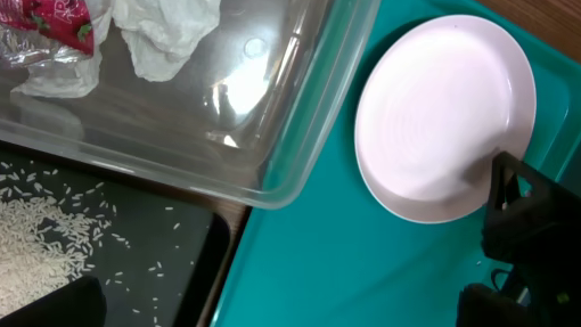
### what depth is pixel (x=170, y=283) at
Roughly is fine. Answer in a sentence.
From the viewpoint of this photo, pixel (x=170, y=283) is 0.32 m away.

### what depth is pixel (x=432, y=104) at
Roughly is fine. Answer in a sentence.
From the viewpoint of this photo, pixel (x=432, y=104) is 0.34 m away.

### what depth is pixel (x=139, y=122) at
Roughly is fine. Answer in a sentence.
From the viewpoint of this photo, pixel (x=139, y=122) is 0.28 m away.

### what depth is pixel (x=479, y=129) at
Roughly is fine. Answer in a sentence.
From the viewpoint of this photo, pixel (x=479, y=129) is 0.37 m away.

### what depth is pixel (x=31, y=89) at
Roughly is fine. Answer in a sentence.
From the viewpoint of this photo, pixel (x=31, y=89) is 0.23 m away.

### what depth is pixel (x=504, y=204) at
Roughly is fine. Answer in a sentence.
From the viewpoint of this photo, pixel (x=504, y=204) is 0.34 m away.

